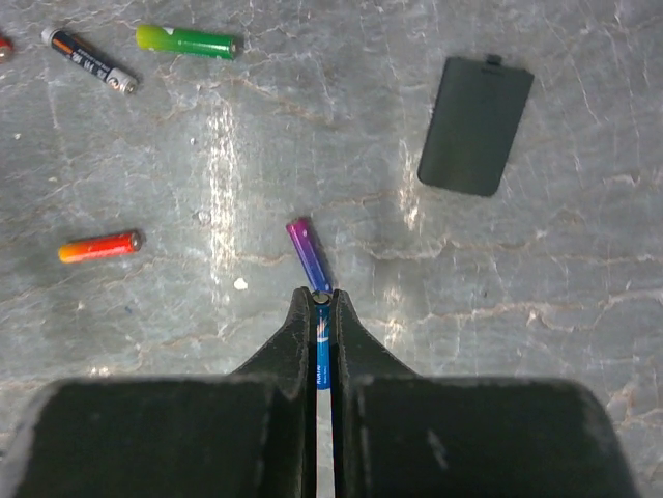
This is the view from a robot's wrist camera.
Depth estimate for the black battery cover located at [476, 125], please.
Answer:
The camera is 18.0 cm from the black battery cover located at [476, 125].
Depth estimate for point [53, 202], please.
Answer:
The camera is 21.5 cm from point [53, 202].
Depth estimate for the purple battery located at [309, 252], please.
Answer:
The camera is 20.3 cm from the purple battery located at [309, 252].
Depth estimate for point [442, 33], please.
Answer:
The camera is 17.5 cm from point [442, 33].
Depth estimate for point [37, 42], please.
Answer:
The camera is 18.9 cm from point [37, 42].
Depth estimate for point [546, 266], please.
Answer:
The camera is 20.5 cm from point [546, 266].
